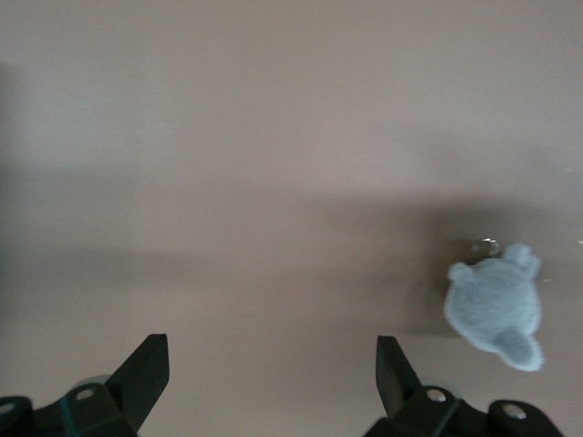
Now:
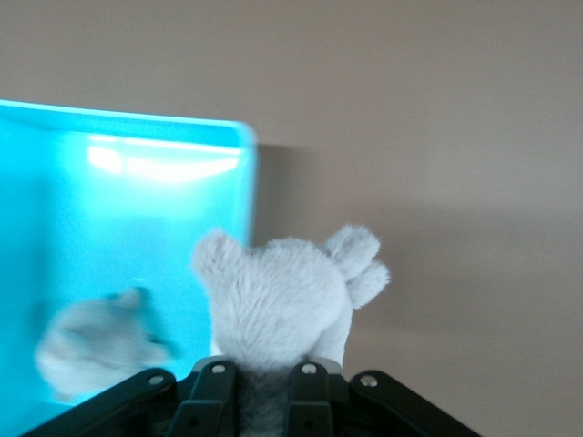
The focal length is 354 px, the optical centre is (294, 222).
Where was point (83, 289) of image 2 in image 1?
out of view
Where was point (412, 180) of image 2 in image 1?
[119, 104]
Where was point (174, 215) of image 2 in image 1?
out of view
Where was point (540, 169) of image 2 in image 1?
[260, 97]
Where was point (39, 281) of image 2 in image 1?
out of view
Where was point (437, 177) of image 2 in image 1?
[148, 102]
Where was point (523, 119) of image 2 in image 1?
[239, 41]
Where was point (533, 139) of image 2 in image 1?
[251, 64]
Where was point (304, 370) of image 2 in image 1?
on the gripper
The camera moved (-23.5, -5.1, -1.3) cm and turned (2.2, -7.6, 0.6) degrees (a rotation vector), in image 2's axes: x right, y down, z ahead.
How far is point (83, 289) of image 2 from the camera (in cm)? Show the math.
Match in image 1: out of view, so can't triangulate
Estimated depth ~ 37.5 cm
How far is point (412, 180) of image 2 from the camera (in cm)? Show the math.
Match in image 1: (119, 104)
Lens distortion: small
Without the rotation = (119, 104) rotated by (-2.2, 7.6, -0.6) degrees = (175, 126)
Shift in x = 175 - 412 = -237 px
Pixels from centre = 175 - 294 = -119 px
Depth = (focal length * move right - pixels from centre * move ahead) / shift = (354 * (-23.5) - (-119) * (-1.3)) / (-237) = (-8319 - 154.7) / (-237) = -8473.7 / (-237) = 35.8 cm
